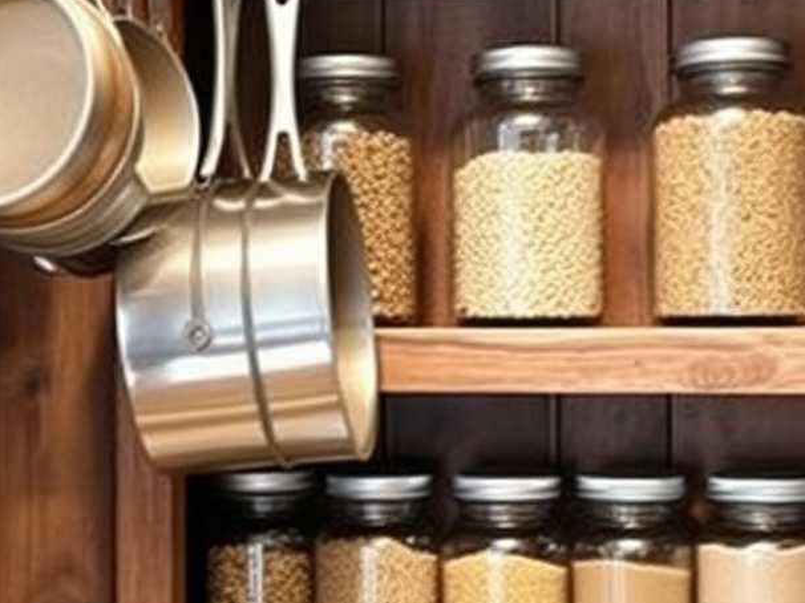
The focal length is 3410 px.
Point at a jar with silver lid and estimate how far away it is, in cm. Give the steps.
Pixel: (528, 191)
Edges: (528, 322), (529, 43)
Span in pixels = sqrt((529 - 528)^2 + (322 - 43)^2) = 279 px
Physical span: about 16.5 cm
Distance = focal length * physical span / span in pixels = 3410 * 16.5 / 279 = 201.7 cm
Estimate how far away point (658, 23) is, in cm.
214.4
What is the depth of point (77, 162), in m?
1.709
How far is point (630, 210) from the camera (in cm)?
214.2
